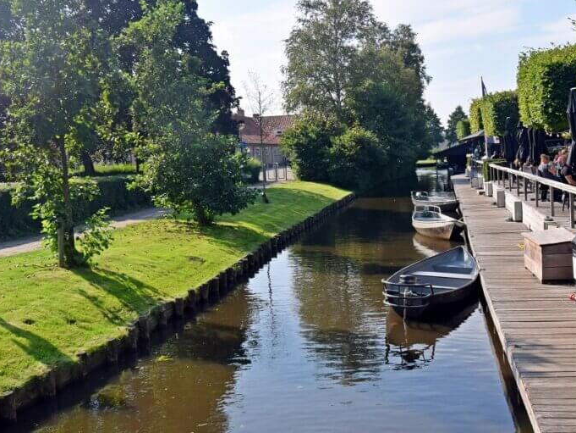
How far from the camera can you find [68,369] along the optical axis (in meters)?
12.3

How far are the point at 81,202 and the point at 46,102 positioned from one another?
3756mm

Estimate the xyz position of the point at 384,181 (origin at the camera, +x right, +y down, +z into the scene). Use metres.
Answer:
(8.11, -2.91, 67.14)

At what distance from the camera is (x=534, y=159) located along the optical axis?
3065 cm

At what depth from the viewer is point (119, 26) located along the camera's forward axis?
45.7m

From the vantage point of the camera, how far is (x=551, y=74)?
26.3 meters

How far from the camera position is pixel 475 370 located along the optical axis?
13116 millimetres

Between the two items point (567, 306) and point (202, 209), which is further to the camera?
point (202, 209)

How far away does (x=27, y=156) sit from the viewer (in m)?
17.3

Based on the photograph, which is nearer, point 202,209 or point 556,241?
point 556,241

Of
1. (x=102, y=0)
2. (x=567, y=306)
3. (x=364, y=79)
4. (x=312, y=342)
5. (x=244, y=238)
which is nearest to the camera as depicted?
(x=567, y=306)

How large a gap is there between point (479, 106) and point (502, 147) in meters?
16.0

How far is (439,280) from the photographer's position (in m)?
18.3

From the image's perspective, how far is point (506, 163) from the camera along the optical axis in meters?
42.3

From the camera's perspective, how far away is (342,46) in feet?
209

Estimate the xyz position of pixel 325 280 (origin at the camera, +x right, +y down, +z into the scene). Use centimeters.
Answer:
(104, 178, 2234)

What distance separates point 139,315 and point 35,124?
4.75m

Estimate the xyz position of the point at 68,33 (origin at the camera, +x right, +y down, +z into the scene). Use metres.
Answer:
(-4.67, -3.88, 17.15)

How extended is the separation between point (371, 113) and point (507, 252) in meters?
42.8

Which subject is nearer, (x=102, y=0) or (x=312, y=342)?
(x=312, y=342)

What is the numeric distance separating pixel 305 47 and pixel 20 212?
41.1 m

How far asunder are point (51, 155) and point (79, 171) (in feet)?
3.33

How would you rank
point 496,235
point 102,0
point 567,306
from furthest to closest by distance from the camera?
point 102,0
point 496,235
point 567,306
